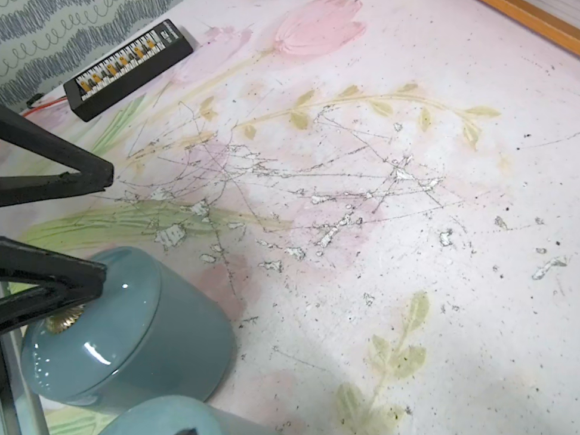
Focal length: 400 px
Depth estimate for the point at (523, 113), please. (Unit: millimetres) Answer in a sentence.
From where the picture was taken, the point at (523, 113) is about 278 mm away.
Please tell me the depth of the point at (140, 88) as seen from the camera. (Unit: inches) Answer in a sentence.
From the viewpoint of this photo, the point at (140, 88) is 20.6 in away.
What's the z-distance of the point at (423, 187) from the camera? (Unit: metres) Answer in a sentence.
The distance between the lens and the point at (423, 187) is 0.283 m.
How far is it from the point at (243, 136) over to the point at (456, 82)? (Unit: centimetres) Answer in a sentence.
Measured in 3D, the distance from the point at (243, 136) to the point at (456, 82) is 20.1 cm.
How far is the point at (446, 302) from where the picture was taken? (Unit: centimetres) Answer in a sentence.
From the viewpoint of this photo, the point at (446, 302) is 23.2 cm away.
